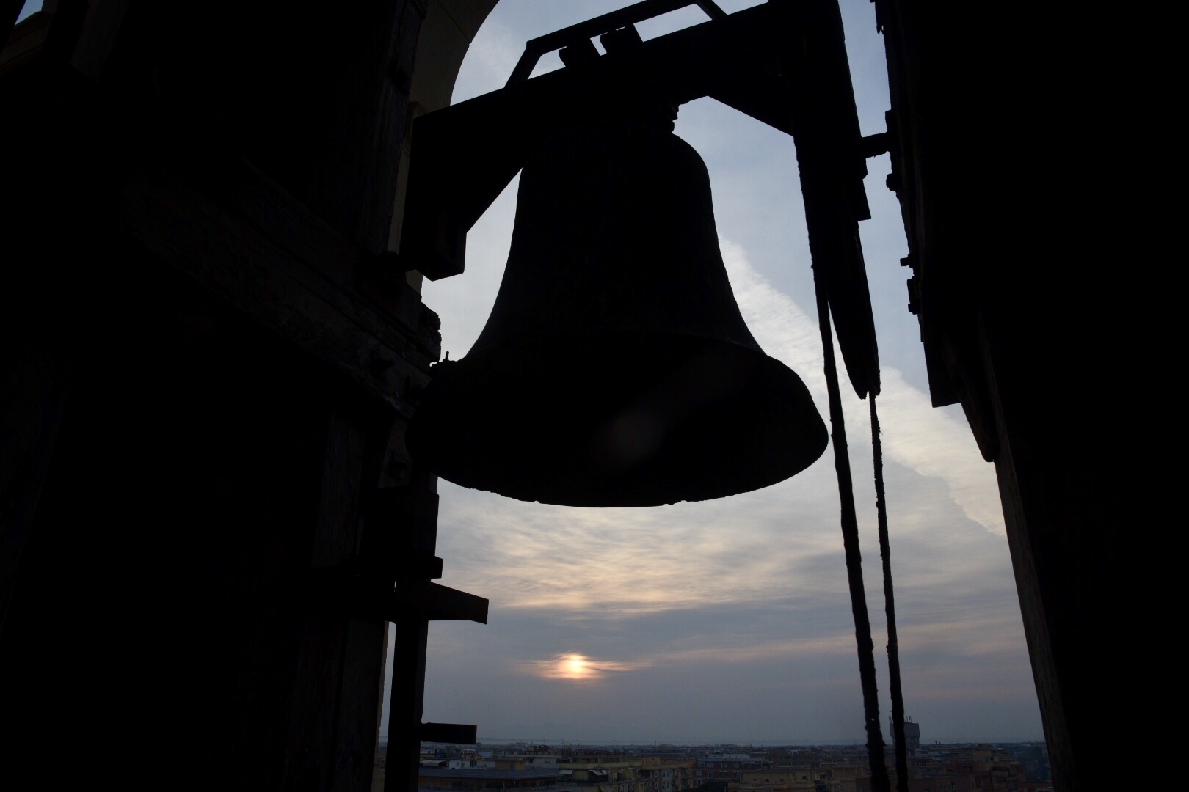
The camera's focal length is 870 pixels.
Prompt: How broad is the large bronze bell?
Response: 0.89 meters, roughly.

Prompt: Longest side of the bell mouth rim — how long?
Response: Looks like 1.01 meters.

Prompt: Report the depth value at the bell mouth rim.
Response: The camera is 2.18 meters from the bell mouth rim.

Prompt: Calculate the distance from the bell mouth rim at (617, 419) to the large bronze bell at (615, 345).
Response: ~0.32 meters

